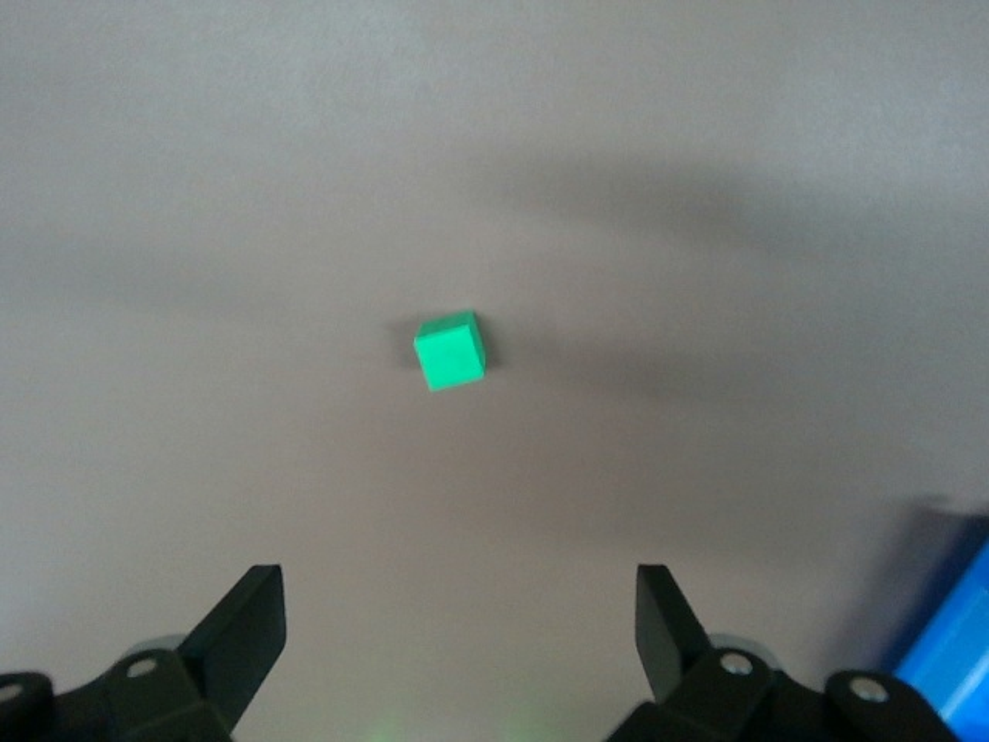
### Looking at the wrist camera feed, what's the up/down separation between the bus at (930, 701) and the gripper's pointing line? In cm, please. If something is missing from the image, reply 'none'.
none

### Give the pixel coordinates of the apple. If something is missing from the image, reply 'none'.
none

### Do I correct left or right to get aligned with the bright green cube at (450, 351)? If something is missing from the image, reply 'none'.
Left

